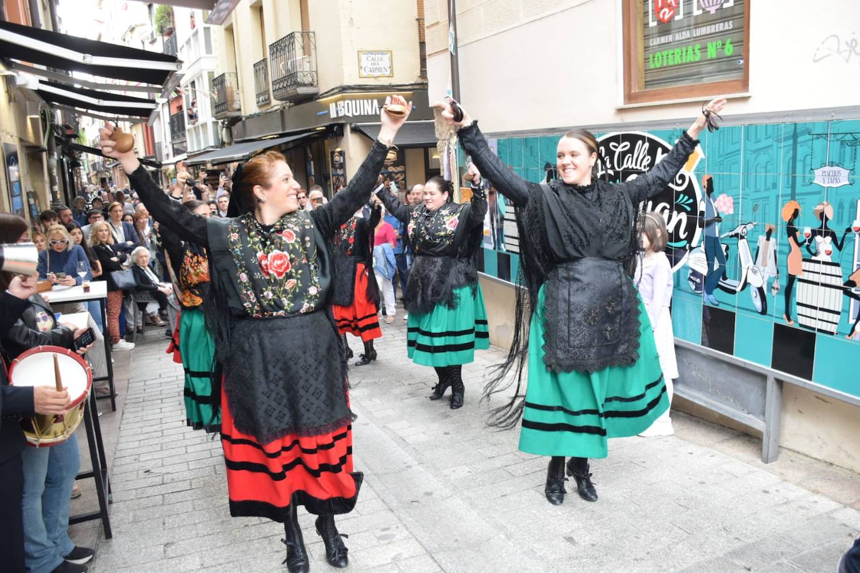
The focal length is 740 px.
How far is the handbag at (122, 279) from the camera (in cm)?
871.1
